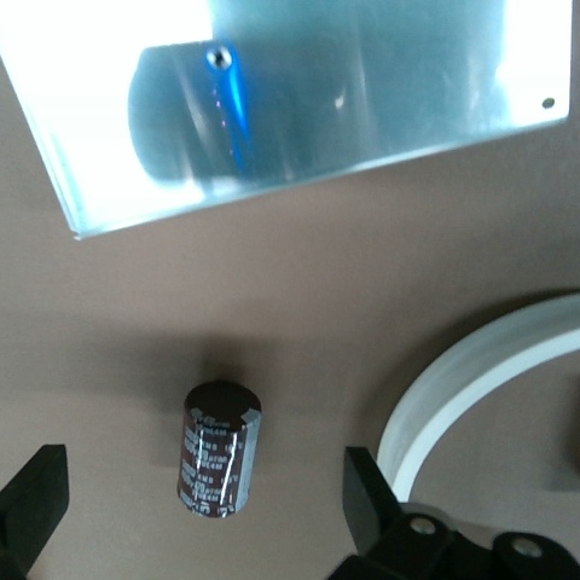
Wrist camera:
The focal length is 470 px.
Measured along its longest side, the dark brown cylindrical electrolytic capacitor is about five centimetres.
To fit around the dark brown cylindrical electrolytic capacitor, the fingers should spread three centimetres.
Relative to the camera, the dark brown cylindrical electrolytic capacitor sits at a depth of seventeen centimetres.
